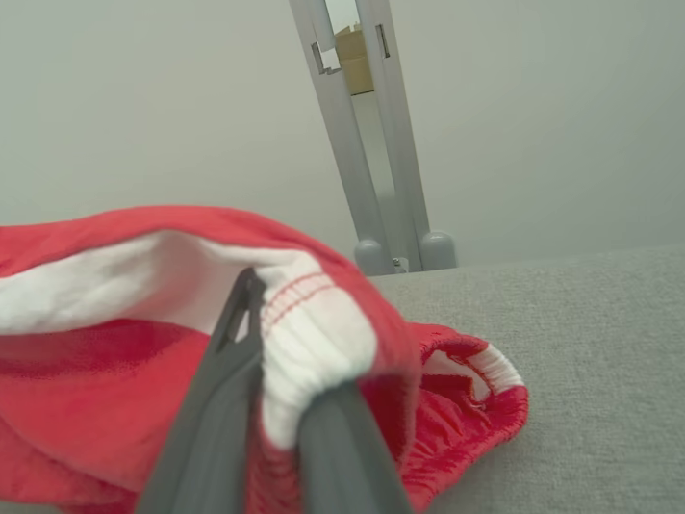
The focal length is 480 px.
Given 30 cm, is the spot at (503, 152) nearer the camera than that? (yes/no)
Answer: No
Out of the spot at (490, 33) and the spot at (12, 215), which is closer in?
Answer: The closer one is the spot at (490, 33).
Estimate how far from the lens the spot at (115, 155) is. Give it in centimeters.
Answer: Looks like 63.9 cm.
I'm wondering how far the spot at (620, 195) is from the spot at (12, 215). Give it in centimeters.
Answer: Approximately 87.6 cm.
